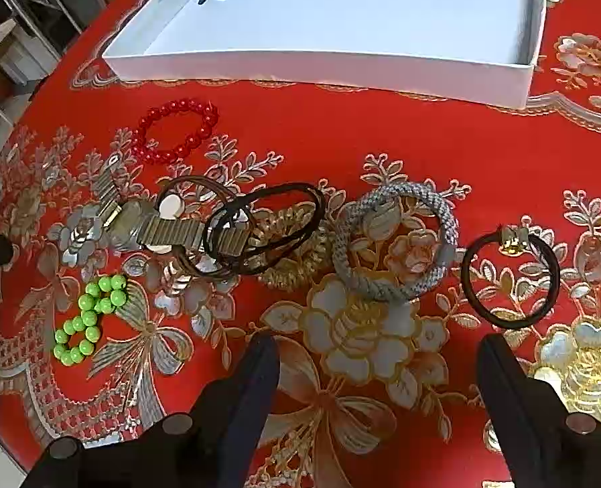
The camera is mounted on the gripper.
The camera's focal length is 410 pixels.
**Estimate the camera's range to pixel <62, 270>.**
About 25.7 cm

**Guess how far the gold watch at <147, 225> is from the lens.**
About 22.9 cm

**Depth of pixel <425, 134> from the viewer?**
About 20.7 cm

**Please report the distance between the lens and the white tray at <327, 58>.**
About 21.8 cm

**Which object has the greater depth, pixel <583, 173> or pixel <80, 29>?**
Pixel <80, 29>

